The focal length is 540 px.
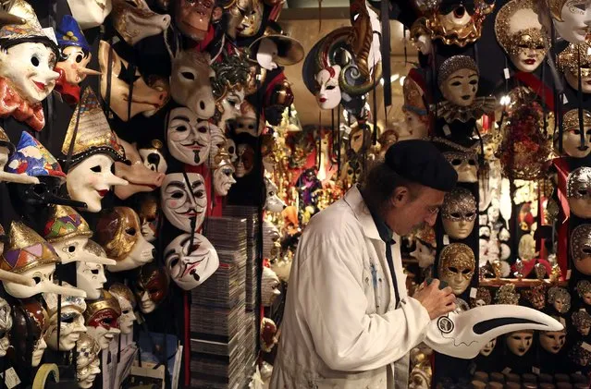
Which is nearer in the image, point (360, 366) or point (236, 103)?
point (360, 366)

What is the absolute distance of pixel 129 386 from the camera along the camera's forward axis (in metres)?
2.38

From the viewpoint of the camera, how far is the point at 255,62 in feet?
9.27

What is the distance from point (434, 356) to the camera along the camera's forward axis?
3.21 m

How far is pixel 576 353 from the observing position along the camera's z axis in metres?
3.35

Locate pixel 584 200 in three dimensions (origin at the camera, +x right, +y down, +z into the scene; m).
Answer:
(1.69, 0.04, 3.18)

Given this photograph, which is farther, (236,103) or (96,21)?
(236,103)

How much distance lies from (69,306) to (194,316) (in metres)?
1.40

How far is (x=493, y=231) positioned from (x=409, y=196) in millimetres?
5679

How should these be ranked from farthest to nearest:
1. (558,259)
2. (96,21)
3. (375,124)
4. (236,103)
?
(558,259)
(236,103)
(375,124)
(96,21)

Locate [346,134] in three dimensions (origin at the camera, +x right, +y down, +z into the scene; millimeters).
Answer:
(563, -666, 6004)

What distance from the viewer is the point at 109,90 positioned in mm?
2033

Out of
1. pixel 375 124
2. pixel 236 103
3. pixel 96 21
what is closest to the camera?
pixel 96 21

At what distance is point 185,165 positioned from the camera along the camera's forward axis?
2.93 meters

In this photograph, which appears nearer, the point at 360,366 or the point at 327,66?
the point at 360,366

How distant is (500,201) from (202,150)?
4760 millimetres

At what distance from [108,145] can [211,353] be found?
161cm

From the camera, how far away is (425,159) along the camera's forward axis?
1.49m

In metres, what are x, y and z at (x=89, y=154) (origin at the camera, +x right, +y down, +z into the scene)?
(-0.65, -0.13, 1.71)

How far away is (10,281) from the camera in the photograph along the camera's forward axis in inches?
51.2

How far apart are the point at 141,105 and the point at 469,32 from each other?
1727mm

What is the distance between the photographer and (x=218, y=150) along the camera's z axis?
3.08 meters

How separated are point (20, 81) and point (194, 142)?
1.21m
